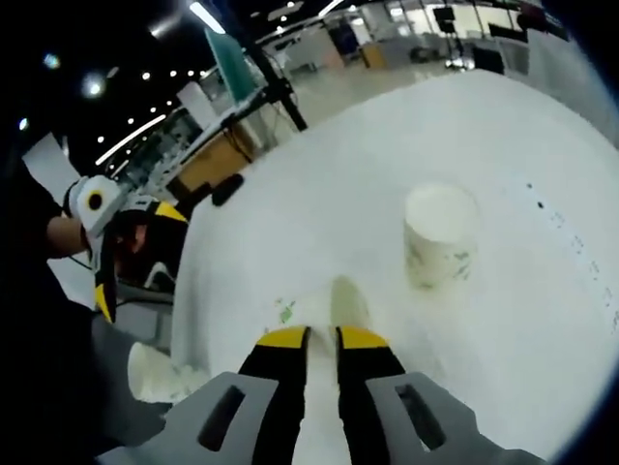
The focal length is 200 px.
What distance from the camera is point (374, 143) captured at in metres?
0.331

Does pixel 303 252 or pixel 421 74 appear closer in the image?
pixel 303 252

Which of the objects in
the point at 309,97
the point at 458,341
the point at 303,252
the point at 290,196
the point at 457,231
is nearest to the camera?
the point at 457,231

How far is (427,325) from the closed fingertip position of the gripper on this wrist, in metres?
0.083

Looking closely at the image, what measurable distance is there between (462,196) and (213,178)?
205.6 centimetres

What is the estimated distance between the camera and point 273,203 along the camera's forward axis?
346 millimetres

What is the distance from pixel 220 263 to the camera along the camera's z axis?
31.5cm

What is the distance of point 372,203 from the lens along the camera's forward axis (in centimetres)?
25.0

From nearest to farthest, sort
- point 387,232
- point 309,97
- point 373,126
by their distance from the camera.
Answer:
1. point 387,232
2. point 373,126
3. point 309,97

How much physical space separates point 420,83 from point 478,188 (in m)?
0.504

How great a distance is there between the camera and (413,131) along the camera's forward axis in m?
0.310

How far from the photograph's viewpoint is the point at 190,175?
163.2 cm

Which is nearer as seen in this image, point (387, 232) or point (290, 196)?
point (387, 232)

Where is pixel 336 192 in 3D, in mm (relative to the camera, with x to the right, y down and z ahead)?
(23, -63, 293)

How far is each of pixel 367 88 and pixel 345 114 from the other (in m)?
3.515

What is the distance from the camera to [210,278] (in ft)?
1.000

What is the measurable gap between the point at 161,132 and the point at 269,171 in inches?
269.64

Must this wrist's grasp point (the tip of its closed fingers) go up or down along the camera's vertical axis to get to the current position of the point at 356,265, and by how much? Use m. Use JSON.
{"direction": "up", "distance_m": 0.024}

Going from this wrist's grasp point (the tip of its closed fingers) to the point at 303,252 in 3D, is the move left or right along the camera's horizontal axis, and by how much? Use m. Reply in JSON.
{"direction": "left", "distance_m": 0.032}

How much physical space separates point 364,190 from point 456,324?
20.2 centimetres

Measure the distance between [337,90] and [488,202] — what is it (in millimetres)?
4422

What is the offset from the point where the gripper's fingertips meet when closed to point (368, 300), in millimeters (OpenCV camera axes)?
(34, 5, 55)

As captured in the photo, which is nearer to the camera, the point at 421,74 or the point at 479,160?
the point at 479,160

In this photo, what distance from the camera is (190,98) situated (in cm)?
408.5

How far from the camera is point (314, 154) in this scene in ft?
1.289

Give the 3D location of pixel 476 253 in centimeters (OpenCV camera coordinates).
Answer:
(15.1, 1.7, 15.7)

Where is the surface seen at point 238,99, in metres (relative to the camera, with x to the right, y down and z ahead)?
(-0.197, -0.328, 0.386)
